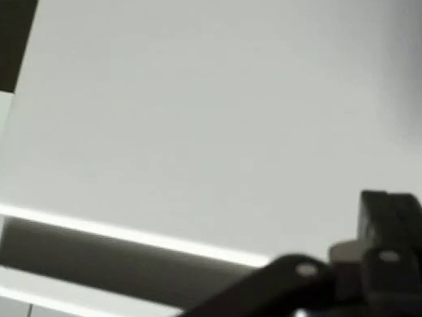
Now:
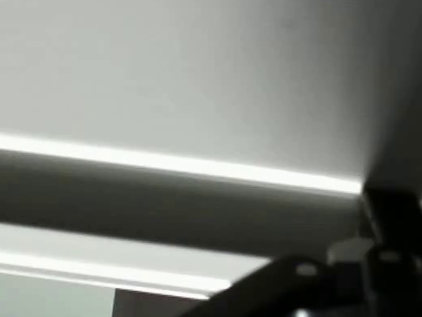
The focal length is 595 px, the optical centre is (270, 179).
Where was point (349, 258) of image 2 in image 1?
on the gripper
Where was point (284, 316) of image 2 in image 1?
on the gripper
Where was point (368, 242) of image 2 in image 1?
on the gripper
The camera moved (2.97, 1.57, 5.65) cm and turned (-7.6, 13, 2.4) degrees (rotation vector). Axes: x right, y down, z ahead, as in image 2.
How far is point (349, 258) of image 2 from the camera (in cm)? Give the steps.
In image 1: it moves with the camera, so can't triangulate
Depth ≈ 13.6 cm
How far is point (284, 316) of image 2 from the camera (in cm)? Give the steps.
In image 1: it moves with the camera, so can't triangulate
Depth ≈ 11.5 cm
